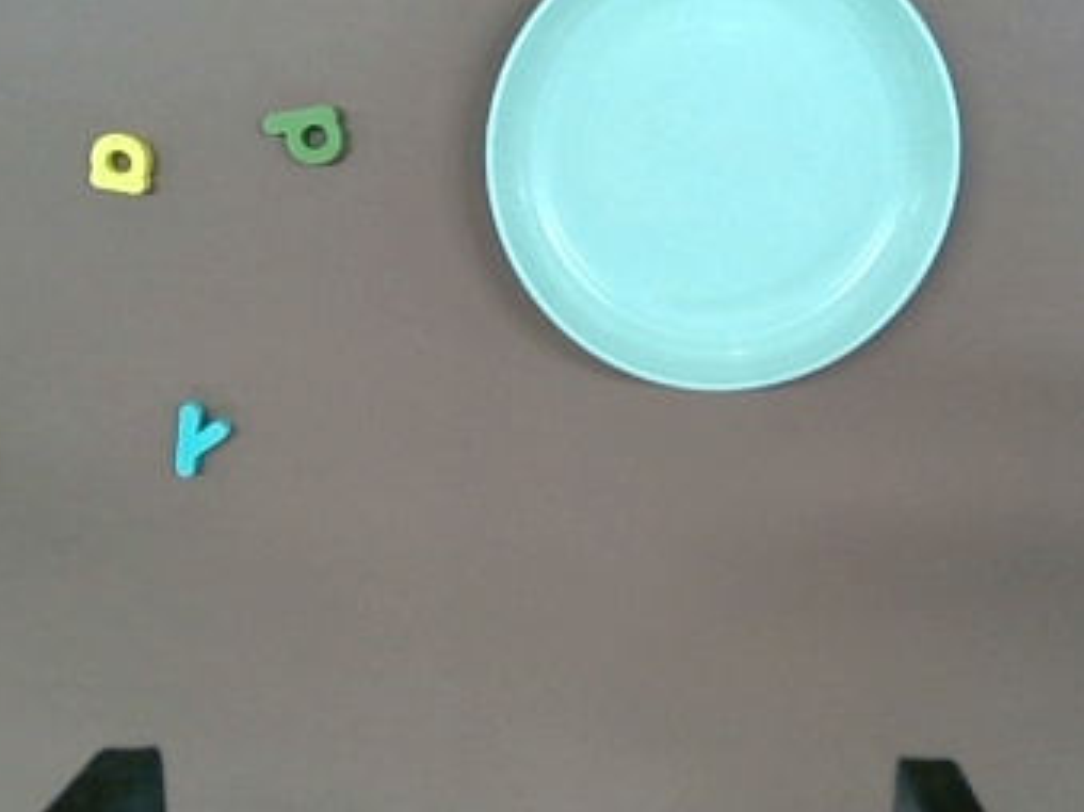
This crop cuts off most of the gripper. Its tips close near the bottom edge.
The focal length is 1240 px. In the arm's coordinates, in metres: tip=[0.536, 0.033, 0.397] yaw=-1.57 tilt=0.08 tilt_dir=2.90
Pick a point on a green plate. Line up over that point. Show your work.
Green plate: at (727, 155)
Spot straight below the gripper: (605, 299)
Offset right in the picture ≈ 0.054 m
Offset up in the picture ≈ 0.062 m
Picture right, in the arm's axes = (cos(yaw), sin(yaw)) = (cos(-1.57), sin(-1.57)) = (0.001, -1.000)
Picture up, in the arm's axes = (-sin(yaw), cos(yaw)) = (1.000, 0.001)
Move = offset right × picture right + offset up × picture up = 0.054 × (0.001, -1.000) + 0.062 × (1.000, 0.001) = (0.062, -0.054) m
New position = tip + move = (0.536, 0.033) + (0.062, -0.054) = (0.598, -0.021) m
Distance to move = √(0.062² + (-0.054)²) = 0.082 m
Already lined up (within 0.02 m)? 0.082 ≥ 0.02, so no
